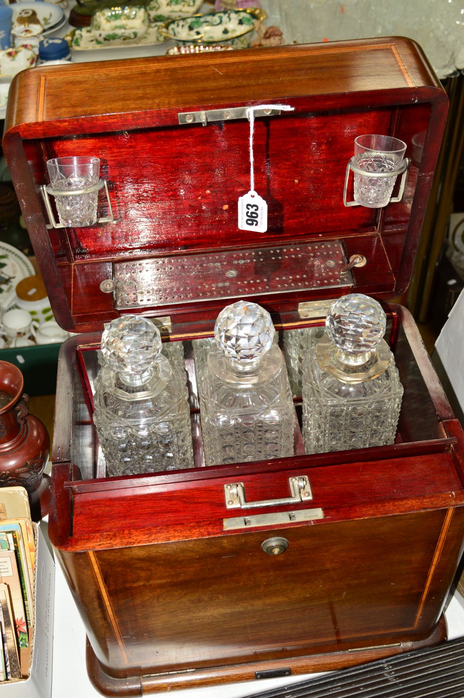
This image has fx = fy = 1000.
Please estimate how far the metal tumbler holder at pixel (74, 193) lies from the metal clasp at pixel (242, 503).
35.8 cm
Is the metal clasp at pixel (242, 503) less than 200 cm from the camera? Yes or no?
yes
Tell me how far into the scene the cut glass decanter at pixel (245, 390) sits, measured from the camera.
105.8 cm
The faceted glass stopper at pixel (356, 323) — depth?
102.8 cm
